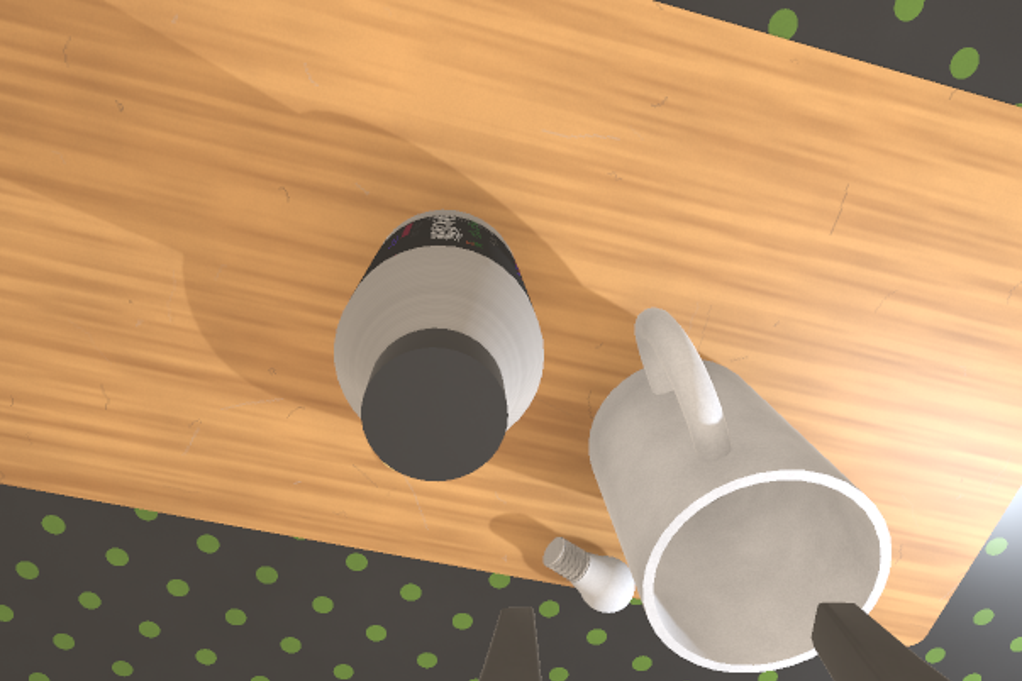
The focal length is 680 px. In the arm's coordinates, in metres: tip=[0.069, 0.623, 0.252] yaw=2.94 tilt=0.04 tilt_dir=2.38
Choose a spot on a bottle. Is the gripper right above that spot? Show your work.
Bottle: pixel (439, 346)
Going straight down, the gripper lands at: (546, 320)
Error right in the image: about -0.035 m
Error up in the image: about 0.030 m (measured in the arm's xy plane; from this camera angle, the point appears below the landing spot)
Image right, in the arm's axes = (cos(yaw), sin(yaw)) = (cos(2.94), sin(2.94)) = (-0.980, 0.200)
Image up, in the arm's axes = (-sin(yaw), cos(yaw)) = (-0.200, -0.980)
Move = error right * image right + error up * image up = -0.035 * (-0.980, 0.200) + 0.030 * (-0.200, -0.980) = (0.028, -0.036) m
Target = tip + move = (0.069, 0.623) + (0.028, -0.036) = (0.097, 0.587) m
Distance to move = sqrt(0.028^2 + (-0.036)^2) = 0.046 m
Lined up (within 0.02 m)? 0.046 >= 0.02, so no
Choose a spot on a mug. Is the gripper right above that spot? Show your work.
Mug: pixel (748, 537)
Going straight down, the gripper lands at: (546, 320)
Error right in the image: about 0.072 m
Error up in the image: about -0.076 m
Image right, in the arm's axes = (cos(yaw), sin(yaw)) = (cos(2.94), sin(2.94)) = (-0.980, 0.200)
Image up, in the arm's axes = (-sin(yaw), cos(yaw)) = (-0.200, -0.980)
Move = error right * image right + error up * image up = 0.072 * (-0.980, 0.200) + (-0.076) * (-0.200, -0.980) = (-0.055, 0.089) m
Target = tip + move = (0.069, 0.623) + (-0.055, 0.089) = (0.014, 0.712) m
Distance to move = sqrt((-0.055)^2 + 0.089^2) = 0.105 m
Lined up (within 0.02 m)? 0.105 >= 0.02, so no
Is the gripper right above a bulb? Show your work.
Bulb: pixel (592, 575)
Going straight down, the gripper lands at: (546, 320)
Error right in the image: about 0.018 m
Error up in the image: about -0.102 m
Image right, in the arm's axes = (cos(yaw), sin(yaw)) = (cos(2.94), sin(2.94)) = (-0.980, 0.200)
Image up, in the arm's axes = (-sin(yaw), cos(yaw)) = (-0.200, -0.980)
Move = error right * image right + error up * image up = 0.018 * (-0.980, 0.200) + (-0.102) * (-0.200, -0.980) = (0.003, 0.104) m
Target = tip + move = (0.069, 0.623) + (0.003, 0.104) = (0.072, 0.727) m
Distance to move = sqrt(0.003^2 + 0.104^2) = 0.104 m
Lined up (within 0.02 m)? 0.104 >= 0.02, so no
